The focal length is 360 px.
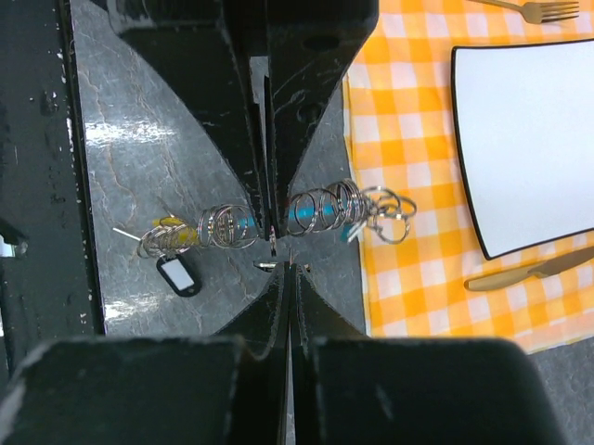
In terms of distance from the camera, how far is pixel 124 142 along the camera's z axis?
293 millimetres

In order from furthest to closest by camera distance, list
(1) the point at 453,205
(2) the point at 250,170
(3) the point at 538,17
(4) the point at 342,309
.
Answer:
(3) the point at 538,17
(1) the point at 453,205
(4) the point at 342,309
(2) the point at 250,170

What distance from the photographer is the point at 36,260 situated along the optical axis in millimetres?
274

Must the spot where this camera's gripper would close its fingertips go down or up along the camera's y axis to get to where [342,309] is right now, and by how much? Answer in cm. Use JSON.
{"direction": "down", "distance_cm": 6.1}

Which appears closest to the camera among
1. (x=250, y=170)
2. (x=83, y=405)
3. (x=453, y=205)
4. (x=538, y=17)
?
(x=83, y=405)

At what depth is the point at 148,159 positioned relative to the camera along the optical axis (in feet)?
0.978

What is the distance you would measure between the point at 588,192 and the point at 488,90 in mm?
173

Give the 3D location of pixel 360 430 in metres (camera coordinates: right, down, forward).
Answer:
(0.005, 0.017, 0.030)

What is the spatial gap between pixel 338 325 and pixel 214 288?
241 mm

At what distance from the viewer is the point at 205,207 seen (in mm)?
310

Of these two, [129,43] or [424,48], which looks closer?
[129,43]

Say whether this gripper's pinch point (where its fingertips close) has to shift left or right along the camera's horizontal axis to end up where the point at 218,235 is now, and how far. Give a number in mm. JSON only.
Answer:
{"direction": "left", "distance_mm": 40}

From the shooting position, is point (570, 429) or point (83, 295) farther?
point (570, 429)

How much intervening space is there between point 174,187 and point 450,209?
270 millimetres

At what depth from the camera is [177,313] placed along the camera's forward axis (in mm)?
304

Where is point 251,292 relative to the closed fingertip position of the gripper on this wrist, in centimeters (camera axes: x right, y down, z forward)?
(-3.7, 4.0, 17.2)

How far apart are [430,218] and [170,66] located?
0.331 metres

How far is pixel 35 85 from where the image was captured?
275 millimetres

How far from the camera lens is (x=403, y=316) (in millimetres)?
355

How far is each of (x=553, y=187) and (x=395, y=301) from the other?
8.78 inches

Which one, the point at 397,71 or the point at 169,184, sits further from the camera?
the point at 397,71

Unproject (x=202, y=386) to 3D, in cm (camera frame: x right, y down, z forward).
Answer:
(-0.8, 1.4, 3.2)

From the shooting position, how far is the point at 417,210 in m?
0.361

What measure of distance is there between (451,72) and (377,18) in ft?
1.106

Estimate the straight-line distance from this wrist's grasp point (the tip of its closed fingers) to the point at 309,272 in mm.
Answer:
189

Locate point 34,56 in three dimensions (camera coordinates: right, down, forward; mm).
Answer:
(-200, -128, 275)

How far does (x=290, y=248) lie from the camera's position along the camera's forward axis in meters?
0.331
